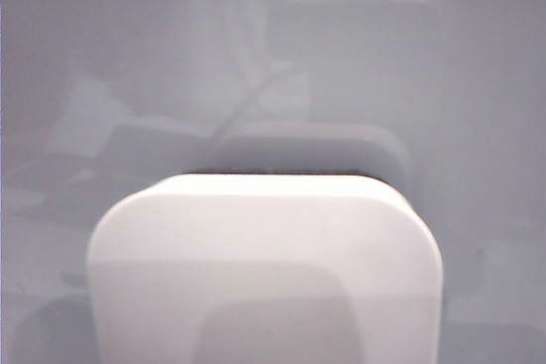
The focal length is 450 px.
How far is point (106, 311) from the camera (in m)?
0.080
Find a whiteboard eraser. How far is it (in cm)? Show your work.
Position in the image: (267, 318)
Opposite edges: (95, 325), (439, 325)
Apparent size = 439 − 95 = 344 px
Actual size ≈ 6.2 cm
Distance from the camera = focal length × actual size / apparent size = 450 × 6.2 / 344 = 8.1 cm
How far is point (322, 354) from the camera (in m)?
0.084
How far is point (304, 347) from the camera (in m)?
0.084
